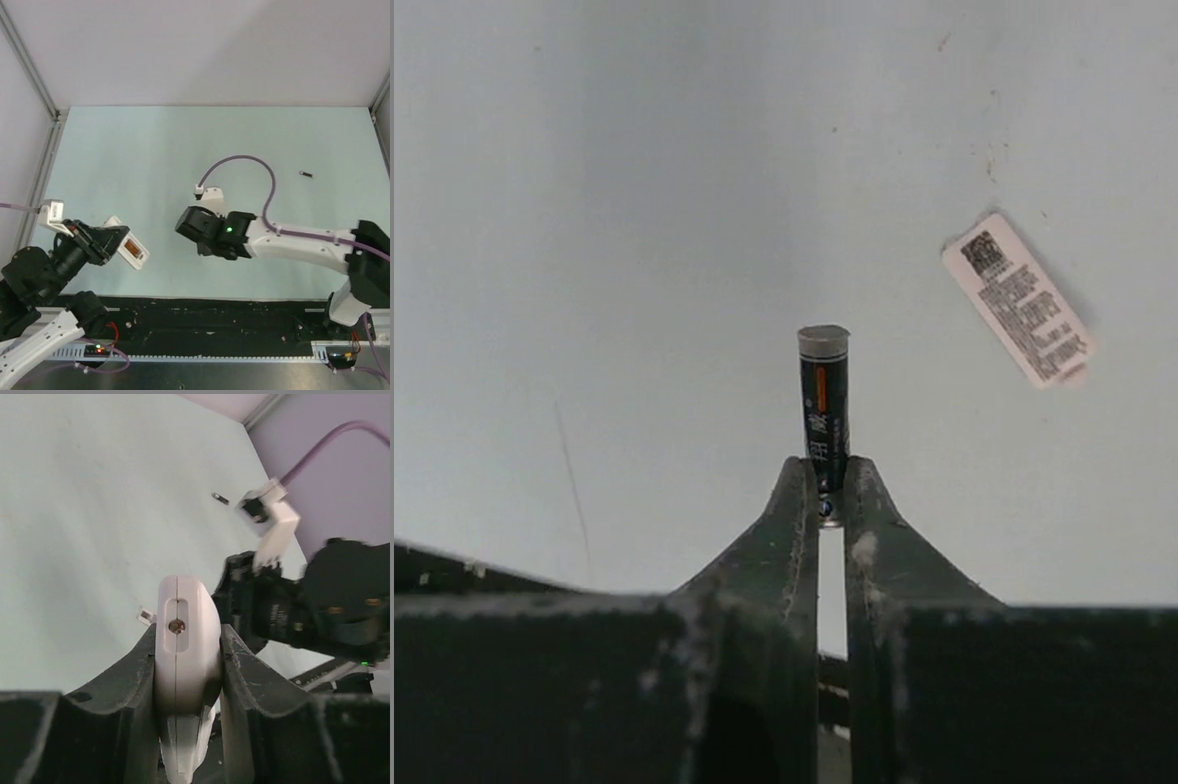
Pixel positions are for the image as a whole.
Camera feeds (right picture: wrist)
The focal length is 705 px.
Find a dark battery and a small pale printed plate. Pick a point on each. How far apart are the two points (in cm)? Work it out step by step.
Dark battery: pixel (824, 401), depth ≈ 13.4 cm
Small pale printed plate: pixel (1019, 302), depth ≈ 22.9 cm
Difference in the image plane ≈ 6.9 cm
Depth difference = 22.9 − 13.4 = 9.5 cm
Straight-line distance = √(difference in the image plane² + depth difference²) = √(6.9² + 9.5²) = 11.7 cm
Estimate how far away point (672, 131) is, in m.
0.230
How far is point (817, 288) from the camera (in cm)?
23.7
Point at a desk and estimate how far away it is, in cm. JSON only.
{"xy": [464, 196], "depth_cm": 24.2}
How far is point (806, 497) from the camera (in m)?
0.118
